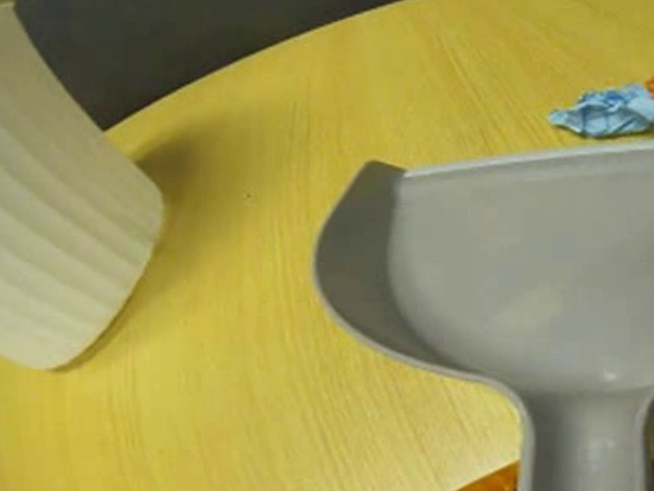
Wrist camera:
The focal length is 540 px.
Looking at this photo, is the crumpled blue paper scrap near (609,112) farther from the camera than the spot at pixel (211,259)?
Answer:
No.
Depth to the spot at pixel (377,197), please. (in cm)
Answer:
Maybe 25.6cm.
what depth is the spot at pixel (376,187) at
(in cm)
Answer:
Roughly 25.7cm from the viewpoint.
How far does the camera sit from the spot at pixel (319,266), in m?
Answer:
That's 0.207m.
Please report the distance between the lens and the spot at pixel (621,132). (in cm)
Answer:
Estimated at 23.9cm.
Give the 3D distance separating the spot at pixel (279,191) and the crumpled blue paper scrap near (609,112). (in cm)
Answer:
They're about 20.5cm apart.
